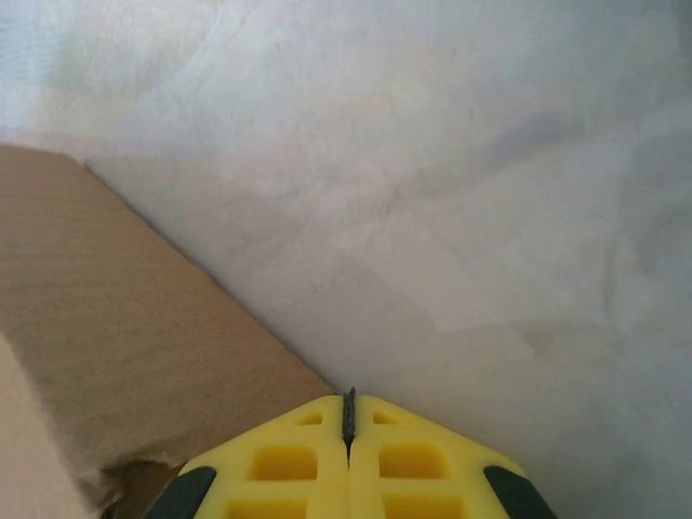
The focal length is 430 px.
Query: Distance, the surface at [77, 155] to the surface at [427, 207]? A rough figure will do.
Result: A straight line from the surface at [77, 155] to the surface at [427, 207] would be 168 mm long.
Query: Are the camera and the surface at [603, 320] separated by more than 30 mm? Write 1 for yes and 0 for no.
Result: 1
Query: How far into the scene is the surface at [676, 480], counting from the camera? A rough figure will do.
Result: Measured from the camera, the surface at [676, 480] is 62 mm away.
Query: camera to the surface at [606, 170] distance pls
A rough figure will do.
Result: The camera's distance to the surface at [606, 170] comes out to 63 mm.
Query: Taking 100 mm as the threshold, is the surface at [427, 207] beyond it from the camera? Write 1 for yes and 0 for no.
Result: 0
